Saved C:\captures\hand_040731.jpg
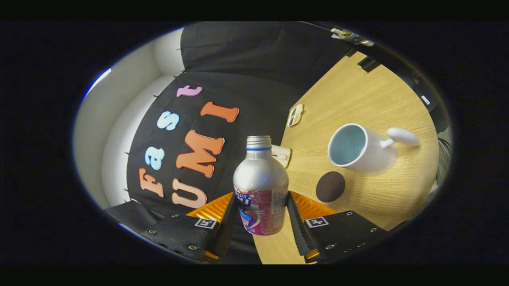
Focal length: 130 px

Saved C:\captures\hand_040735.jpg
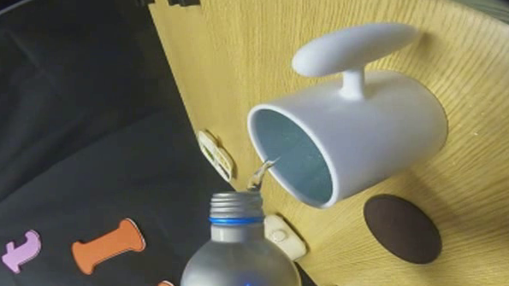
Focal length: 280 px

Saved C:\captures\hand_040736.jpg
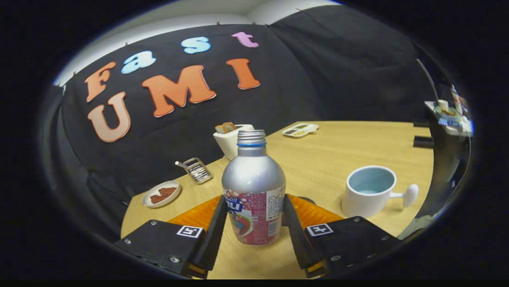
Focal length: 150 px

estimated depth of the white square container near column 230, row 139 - 527 millimetres
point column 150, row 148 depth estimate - 619 millimetres
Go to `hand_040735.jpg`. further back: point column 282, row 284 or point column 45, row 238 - point column 45, row 238
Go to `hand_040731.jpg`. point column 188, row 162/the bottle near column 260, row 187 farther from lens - point column 188, row 162
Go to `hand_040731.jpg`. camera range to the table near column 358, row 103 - 185 millimetres
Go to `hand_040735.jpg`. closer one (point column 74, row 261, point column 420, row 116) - point column 420, row 116
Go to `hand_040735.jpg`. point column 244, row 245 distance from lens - 114 millimetres
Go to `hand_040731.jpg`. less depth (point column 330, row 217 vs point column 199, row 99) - point column 330, row 217
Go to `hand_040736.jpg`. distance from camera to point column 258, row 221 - 119 millimetres
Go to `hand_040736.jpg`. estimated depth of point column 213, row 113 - 731 millimetres
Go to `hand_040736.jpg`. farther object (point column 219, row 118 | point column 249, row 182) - point column 219, row 118
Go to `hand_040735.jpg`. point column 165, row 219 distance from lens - 720 millimetres
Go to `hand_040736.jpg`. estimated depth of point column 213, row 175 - 520 millimetres
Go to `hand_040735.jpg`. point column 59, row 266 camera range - 621 millimetres
